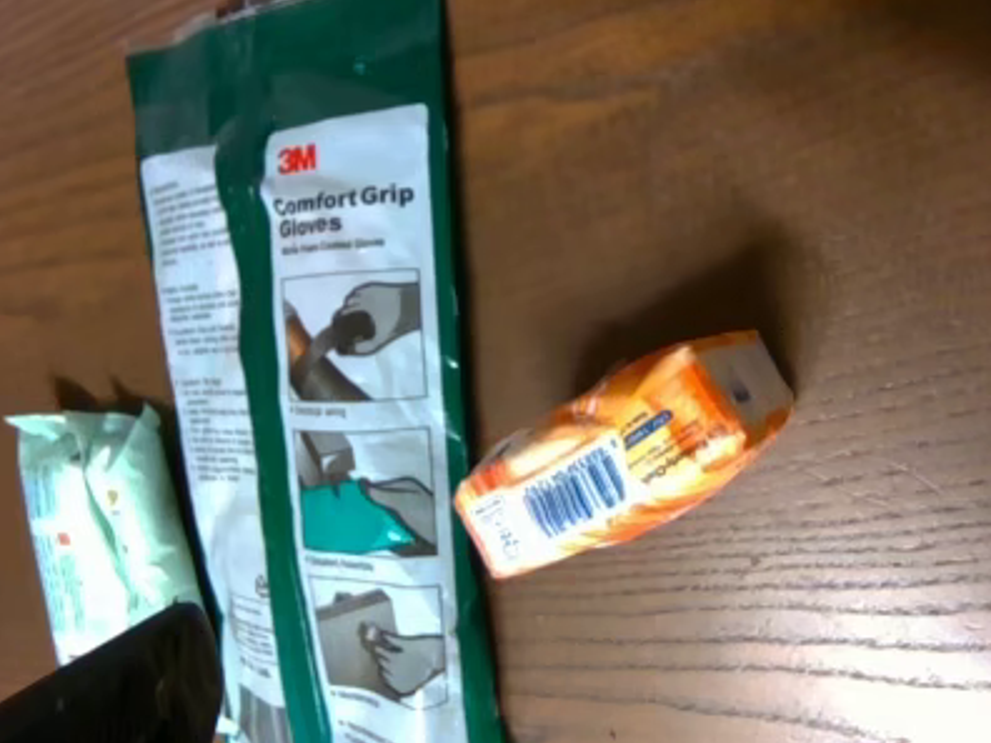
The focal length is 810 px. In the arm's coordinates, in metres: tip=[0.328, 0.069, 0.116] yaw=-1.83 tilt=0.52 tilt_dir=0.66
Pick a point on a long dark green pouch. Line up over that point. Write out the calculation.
Long dark green pouch: at (291, 93)
Going straight down, the gripper lands at: (813, 443)
Gap right in the picture ~ -0.162 m
Gap up in the picture ~ 0.098 m
Picture right, in the arm's axes = (cos(yaw), sin(yaw)) = (cos(-1.83), sin(-1.83)) = (-0.256, -0.967)
Picture up, in the arm's axes = (-sin(yaw), cos(yaw)) = (0.967, -0.256)
Move = gap right * picture right + gap up * picture up = -0.162 * (-0.256, -0.967) + 0.098 * (0.967, -0.256) = (0.136, 0.132) m
Goal = tip + move = (0.328, 0.069) + (0.136, 0.132) = (0.464, 0.201) m
Distance to move = sqrt(0.136**2 + 0.132**2) = 0.190 m
Lined up before the move (within 0.02 m)? 0.190 >= 0.02, so no
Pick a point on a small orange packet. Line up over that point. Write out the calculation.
Small orange packet: at (646, 444)
Going straight down, the gripper lands at: (813, 443)
Gap right in the picture ~ -0.025 m
Gap up in the picture ~ 0.008 m
Picture right, in the arm's axes = (cos(yaw), sin(yaw)) = (cos(-1.83), sin(-1.83)) = (-0.256, -0.967)
Picture up, in the arm's axes = (-sin(yaw), cos(yaw)) = (0.967, -0.256)
Move = gap right * picture right + gap up * picture up = -0.025 * (-0.256, -0.967) + 0.008 * (0.967, -0.256) = (0.014, 0.022) m
Goal = tip + move = (0.328, 0.069) + (0.014, 0.022) = (0.342, 0.091) m
Distance to move = sqrt(0.014**2 + 0.022**2) = 0.026 m
Lined up before the move (within 0.02 m)? 0.026 >= 0.02, so no
